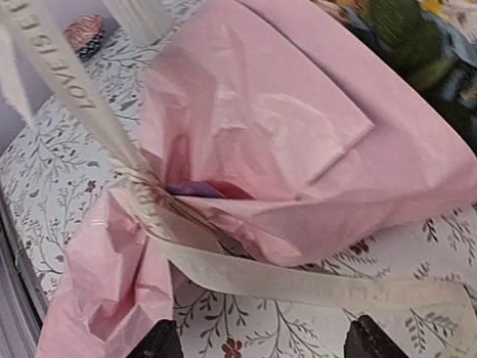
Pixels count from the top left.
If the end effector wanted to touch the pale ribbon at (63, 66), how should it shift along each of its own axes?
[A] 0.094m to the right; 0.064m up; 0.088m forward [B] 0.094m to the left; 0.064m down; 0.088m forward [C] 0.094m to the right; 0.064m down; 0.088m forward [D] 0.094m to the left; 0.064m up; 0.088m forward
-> D
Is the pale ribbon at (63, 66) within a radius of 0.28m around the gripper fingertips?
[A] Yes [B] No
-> A
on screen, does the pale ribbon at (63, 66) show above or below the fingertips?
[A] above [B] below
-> A
